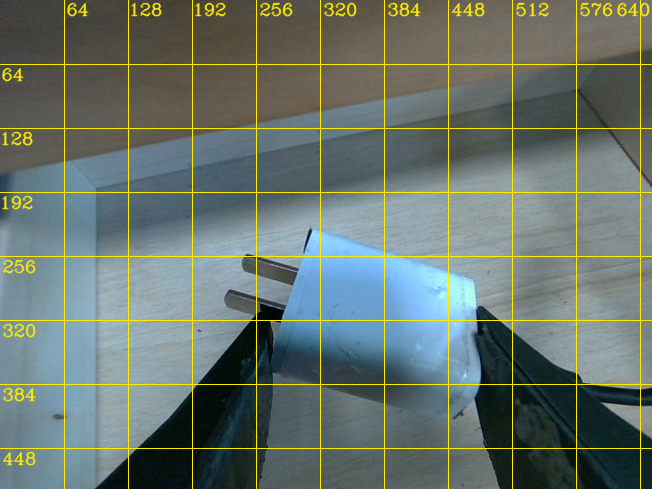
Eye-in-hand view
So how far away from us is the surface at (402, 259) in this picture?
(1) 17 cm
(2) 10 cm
(2)
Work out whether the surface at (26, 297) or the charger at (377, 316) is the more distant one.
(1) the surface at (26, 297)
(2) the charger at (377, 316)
(1)
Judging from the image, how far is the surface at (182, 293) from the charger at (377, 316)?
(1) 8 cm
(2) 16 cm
(2)
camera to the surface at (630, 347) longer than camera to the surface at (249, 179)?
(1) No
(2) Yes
(1)
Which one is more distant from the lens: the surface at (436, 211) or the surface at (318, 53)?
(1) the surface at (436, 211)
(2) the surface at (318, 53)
(1)
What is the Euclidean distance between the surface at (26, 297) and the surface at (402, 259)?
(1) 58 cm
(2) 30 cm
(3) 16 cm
(3)
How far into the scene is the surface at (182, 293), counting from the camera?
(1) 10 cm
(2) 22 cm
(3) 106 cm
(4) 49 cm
(2)
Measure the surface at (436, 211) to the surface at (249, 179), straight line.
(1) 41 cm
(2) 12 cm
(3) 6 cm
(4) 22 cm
(2)
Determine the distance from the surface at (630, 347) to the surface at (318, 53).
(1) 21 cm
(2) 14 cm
(1)
